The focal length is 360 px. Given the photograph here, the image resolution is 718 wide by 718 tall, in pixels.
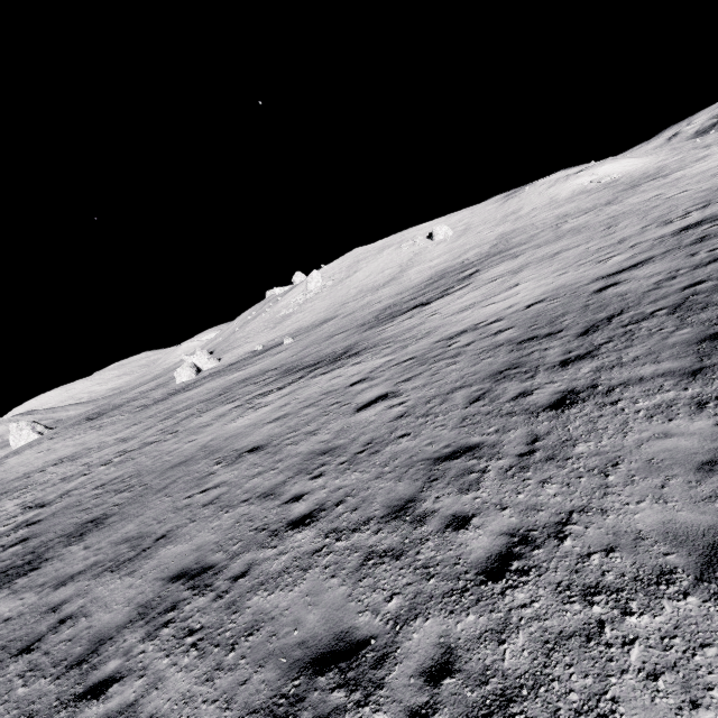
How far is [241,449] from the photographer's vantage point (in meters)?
13.3

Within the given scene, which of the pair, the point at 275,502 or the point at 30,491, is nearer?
the point at 275,502

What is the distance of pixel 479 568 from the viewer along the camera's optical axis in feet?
15.1

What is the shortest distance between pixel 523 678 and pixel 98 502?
16.8 metres

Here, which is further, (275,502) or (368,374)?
(368,374)

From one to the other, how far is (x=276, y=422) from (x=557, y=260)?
19.0 meters

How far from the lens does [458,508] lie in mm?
5766

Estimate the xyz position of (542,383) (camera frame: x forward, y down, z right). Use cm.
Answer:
(857, 58, 438)

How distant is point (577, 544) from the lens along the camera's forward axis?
4348mm

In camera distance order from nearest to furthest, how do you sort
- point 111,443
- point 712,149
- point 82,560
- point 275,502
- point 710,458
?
point 710,458
point 275,502
point 82,560
point 111,443
point 712,149

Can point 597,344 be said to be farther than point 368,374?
No

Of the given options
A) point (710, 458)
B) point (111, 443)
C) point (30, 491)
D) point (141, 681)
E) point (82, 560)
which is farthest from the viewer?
point (111, 443)

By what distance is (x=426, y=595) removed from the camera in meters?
4.55

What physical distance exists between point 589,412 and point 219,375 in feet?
125

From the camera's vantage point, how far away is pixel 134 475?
16141 millimetres

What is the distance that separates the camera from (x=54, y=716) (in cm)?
519

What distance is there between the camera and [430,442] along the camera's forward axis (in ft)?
26.6

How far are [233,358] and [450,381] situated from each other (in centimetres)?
4197

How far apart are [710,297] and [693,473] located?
7172 mm

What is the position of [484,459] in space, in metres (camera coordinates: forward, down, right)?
(6.71, 1.88, 2.34)

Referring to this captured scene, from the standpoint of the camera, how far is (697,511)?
4129mm

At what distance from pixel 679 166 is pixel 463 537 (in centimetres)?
5452

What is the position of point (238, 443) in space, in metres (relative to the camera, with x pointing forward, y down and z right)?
(14.12, 3.33, -4.75)
